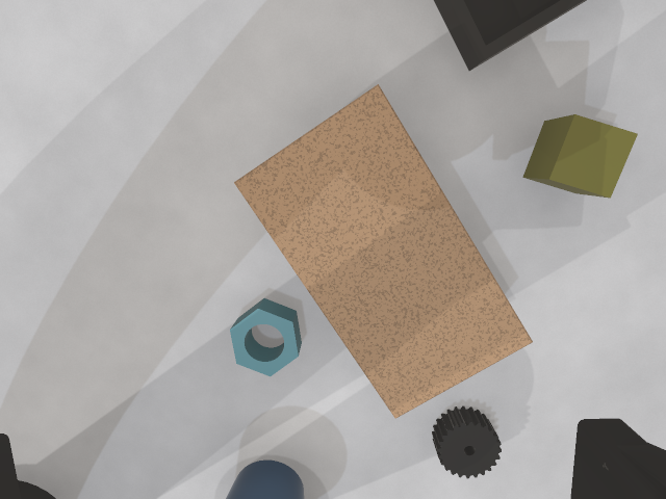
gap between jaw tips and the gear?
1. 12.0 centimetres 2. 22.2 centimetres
2
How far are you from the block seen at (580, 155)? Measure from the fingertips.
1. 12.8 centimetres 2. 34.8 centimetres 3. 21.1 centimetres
3
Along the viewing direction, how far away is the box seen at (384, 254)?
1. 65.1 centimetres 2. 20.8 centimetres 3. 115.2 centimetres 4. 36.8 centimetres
2
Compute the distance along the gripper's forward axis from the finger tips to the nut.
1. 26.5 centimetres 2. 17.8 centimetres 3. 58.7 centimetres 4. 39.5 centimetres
2
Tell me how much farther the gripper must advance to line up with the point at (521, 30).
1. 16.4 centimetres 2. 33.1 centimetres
1
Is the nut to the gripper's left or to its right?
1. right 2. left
2
